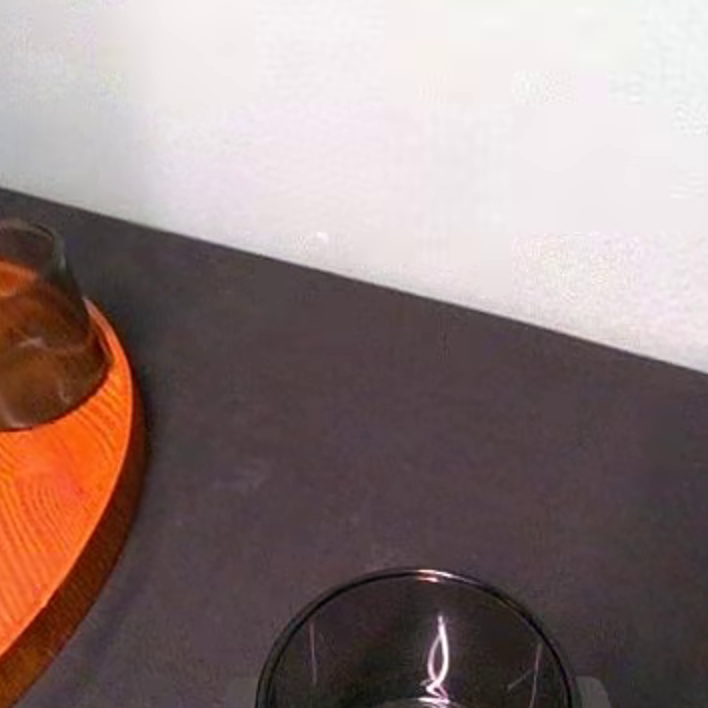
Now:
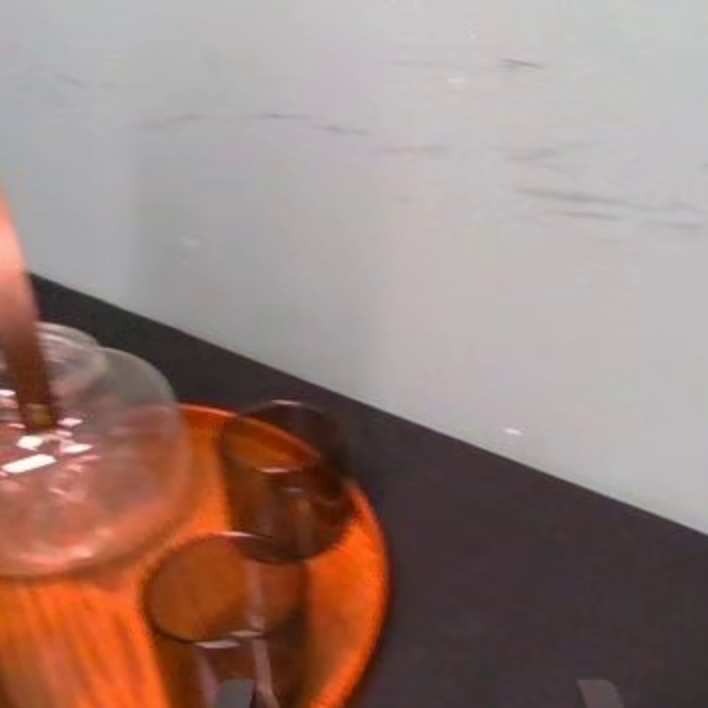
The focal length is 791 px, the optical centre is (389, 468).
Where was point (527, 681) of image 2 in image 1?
[314, 538]
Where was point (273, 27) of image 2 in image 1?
out of view
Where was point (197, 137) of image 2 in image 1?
out of view
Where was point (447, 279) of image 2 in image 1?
[200, 37]
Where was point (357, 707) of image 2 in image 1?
[94, 601]
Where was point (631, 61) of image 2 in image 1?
out of view
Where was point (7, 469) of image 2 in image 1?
out of view
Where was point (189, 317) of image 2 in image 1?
out of view
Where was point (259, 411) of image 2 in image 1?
out of view
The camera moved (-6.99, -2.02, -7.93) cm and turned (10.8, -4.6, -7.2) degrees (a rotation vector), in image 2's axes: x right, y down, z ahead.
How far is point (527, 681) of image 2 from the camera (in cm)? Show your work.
Same point in image 1: (314, 538)
Lens distortion: small
Corrected for the turn = (314, 538) rotated by (-10.8, 4.6, 7.2) degrees = (358, 685)
Disparity in x = 358 - 527 = -169 px
Pixels from centre = 358 - 389 = -31 px
Depth = (focal length * move right - pixels from centre * move ahead) / disparity = (791 * (-6.99) - (-31) * (-7.93)) / (-169) = (-5529.09 - 245.83) / (-169) = -5774.92 / (-169) = 34.2 cm
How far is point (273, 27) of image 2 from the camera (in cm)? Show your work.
Same point in image 1: out of view, so can't triangulate
Depth by eye ~ 47.8 cm
